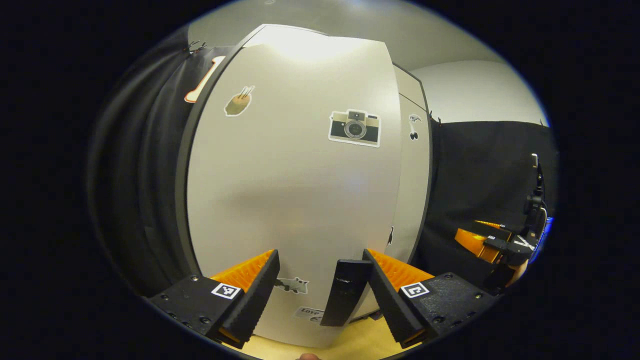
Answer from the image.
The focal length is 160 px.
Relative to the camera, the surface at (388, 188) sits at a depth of 151 mm.
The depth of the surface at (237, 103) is 133 mm.
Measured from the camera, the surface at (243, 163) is 137 mm away.
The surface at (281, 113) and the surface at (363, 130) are 83 mm apart.
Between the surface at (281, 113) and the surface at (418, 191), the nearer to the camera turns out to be the surface at (281, 113).
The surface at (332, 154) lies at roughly 146 mm from the camera.
